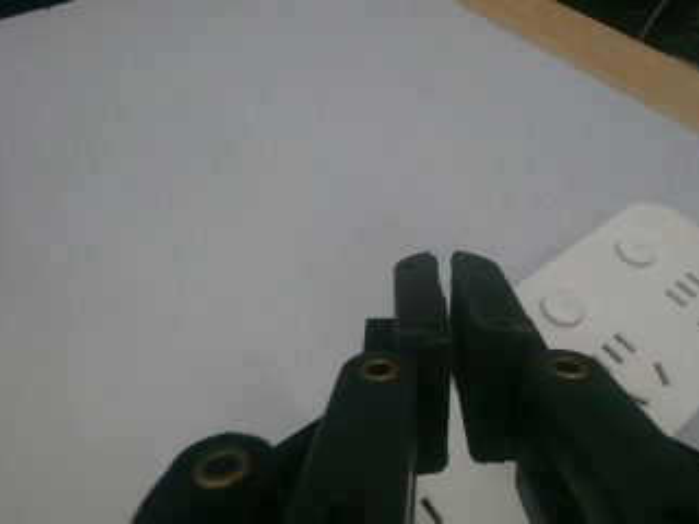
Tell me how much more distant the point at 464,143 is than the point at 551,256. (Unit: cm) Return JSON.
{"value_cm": 5.1}
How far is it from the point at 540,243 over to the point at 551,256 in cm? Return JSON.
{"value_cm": 0.9}
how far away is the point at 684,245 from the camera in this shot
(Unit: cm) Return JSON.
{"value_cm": 17.5}
